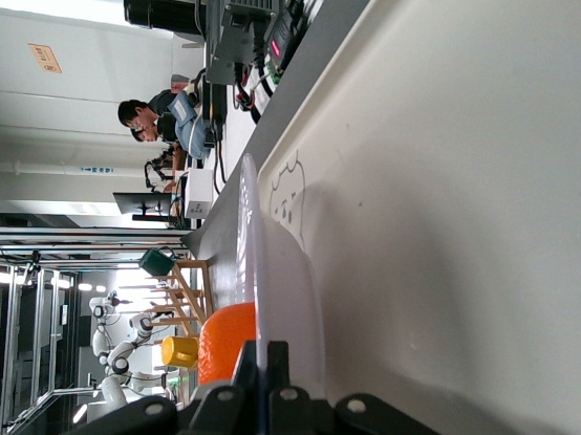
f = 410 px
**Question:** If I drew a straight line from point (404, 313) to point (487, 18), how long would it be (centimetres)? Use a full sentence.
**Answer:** A straight line from point (404, 313) to point (487, 18) would be 11.0 centimetres long.

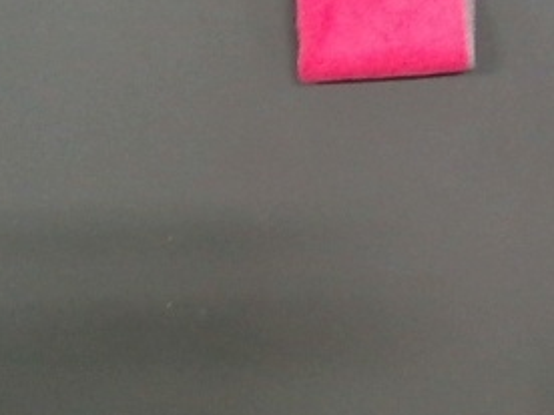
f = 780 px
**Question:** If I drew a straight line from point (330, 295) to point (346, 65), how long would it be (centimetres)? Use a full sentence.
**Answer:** A straight line from point (330, 295) to point (346, 65) would be 17.6 centimetres long.

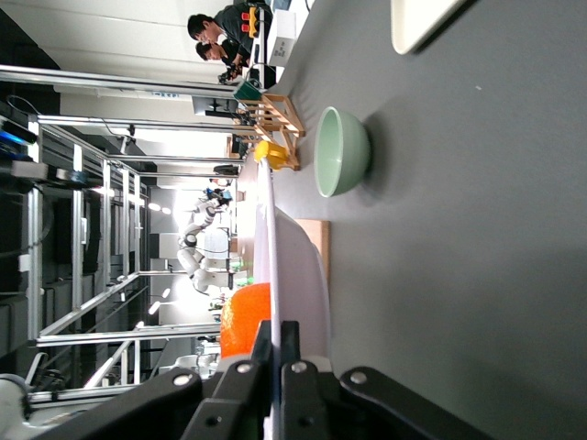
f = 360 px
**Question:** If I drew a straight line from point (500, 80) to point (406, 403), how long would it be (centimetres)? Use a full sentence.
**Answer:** A straight line from point (500, 80) to point (406, 403) would be 27.3 centimetres long.

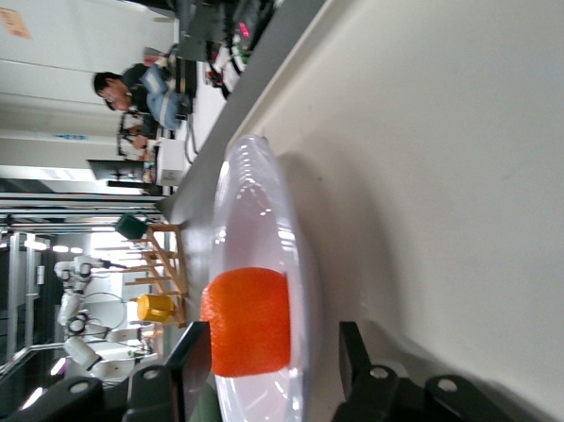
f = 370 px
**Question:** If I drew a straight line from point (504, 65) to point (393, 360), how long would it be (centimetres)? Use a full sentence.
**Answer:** A straight line from point (504, 65) to point (393, 360) would be 11.2 centimetres long.

